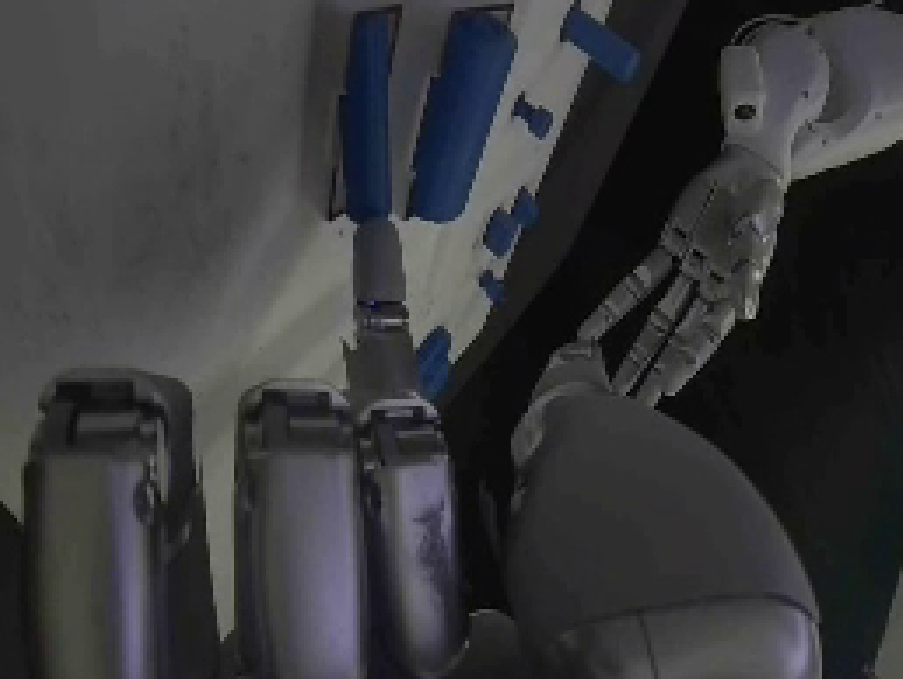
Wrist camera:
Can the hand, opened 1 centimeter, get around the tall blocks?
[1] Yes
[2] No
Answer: 2
